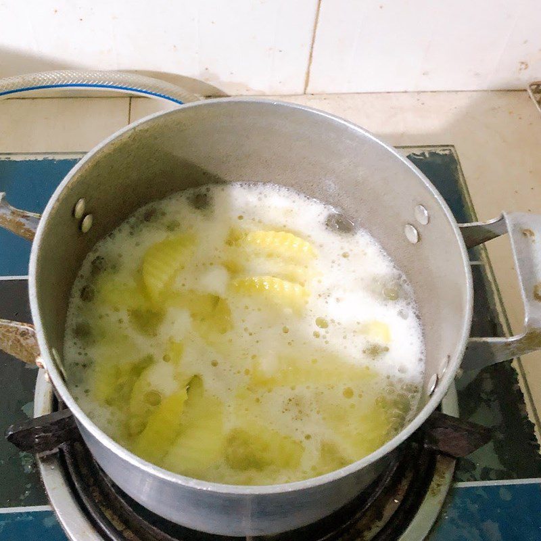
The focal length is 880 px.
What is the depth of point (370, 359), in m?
0.524
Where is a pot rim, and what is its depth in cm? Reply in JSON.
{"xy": [221, 486], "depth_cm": 38.0}
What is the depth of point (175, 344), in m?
0.518
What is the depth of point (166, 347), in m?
0.518
